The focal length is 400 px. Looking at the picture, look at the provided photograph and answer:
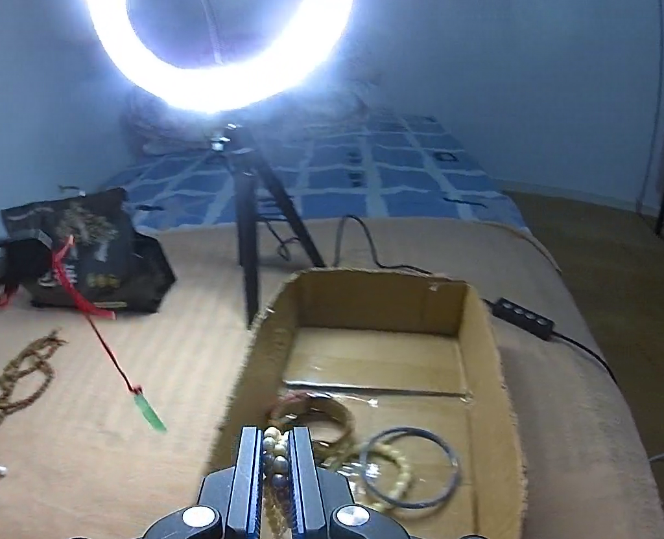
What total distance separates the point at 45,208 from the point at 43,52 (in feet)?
2.185

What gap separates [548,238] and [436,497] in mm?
1305

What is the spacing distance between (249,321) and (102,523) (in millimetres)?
244

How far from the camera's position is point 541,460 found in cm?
25.0

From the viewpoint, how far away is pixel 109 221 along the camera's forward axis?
1.260ft

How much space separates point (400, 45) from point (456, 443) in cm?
149.6

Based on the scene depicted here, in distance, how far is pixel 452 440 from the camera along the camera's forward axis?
0.876ft

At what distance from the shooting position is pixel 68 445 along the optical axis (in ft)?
0.856

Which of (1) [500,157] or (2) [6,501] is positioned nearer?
(2) [6,501]

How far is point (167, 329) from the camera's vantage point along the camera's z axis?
39.6cm

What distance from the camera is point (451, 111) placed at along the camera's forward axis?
1493 mm

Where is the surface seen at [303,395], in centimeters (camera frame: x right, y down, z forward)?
(-2.0, 9.3, 28.4)

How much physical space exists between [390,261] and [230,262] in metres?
0.205

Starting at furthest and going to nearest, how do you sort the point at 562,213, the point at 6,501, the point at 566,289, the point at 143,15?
the point at 562,213, the point at 566,289, the point at 143,15, the point at 6,501

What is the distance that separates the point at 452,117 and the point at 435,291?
138.9cm

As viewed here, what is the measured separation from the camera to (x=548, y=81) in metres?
1.367

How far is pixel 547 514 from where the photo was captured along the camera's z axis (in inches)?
8.36

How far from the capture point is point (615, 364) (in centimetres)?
76.9

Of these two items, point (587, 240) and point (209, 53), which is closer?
point (209, 53)

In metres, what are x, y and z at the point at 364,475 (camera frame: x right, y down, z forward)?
(0.025, 0.135, 0.240)

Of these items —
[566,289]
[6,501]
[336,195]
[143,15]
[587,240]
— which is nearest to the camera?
[6,501]

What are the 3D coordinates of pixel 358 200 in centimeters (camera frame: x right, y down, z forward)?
(4.9, -12.2, 69.8)

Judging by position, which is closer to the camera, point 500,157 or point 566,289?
point 566,289
